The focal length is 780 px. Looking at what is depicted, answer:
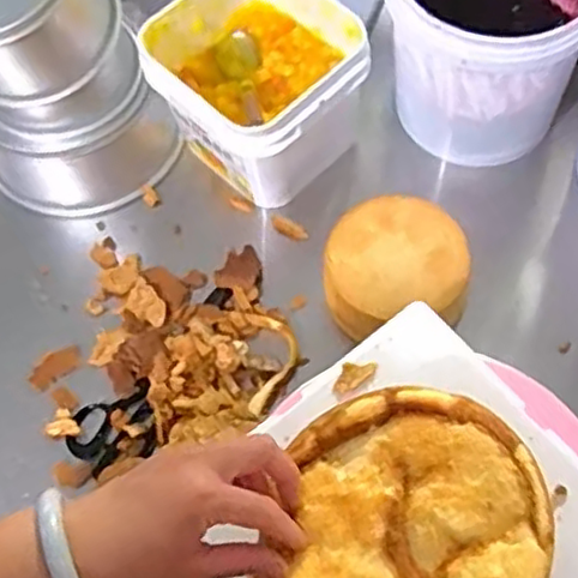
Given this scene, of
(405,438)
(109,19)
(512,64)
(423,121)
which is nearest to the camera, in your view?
(405,438)

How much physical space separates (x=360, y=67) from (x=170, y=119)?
21.1cm

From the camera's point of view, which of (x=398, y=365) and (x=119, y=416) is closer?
(x=398, y=365)

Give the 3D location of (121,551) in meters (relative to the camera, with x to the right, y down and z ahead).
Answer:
(-0.091, 0.143, 0.427)

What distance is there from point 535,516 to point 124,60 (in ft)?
1.856

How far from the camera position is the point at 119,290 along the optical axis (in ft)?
2.589

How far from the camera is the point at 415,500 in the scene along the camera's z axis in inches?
19.21

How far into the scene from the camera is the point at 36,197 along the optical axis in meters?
0.845

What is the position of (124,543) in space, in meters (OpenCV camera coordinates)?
(-0.090, 0.139, 0.426)

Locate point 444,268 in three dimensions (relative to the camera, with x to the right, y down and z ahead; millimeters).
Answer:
(143, -19, 714)

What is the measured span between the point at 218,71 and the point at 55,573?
1.783 ft

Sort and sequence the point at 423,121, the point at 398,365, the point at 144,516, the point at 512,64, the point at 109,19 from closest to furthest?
the point at 144,516 → the point at 398,365 → the point at 512,64 → the point at 109,19 → the point at 423,121

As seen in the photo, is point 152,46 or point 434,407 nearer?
point 434,407

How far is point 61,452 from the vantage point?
725 mm

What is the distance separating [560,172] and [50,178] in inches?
21.09

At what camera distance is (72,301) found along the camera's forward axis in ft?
2.620

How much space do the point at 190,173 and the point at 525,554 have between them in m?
0.581

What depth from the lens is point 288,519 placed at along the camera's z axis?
463 millimetres

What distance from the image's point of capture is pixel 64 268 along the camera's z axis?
0.819 m

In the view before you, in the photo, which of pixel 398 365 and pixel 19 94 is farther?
pixel 19 94

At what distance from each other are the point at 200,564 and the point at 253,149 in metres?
0.393

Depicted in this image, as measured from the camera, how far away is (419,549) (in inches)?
18.78

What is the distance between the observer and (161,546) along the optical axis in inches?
16.82
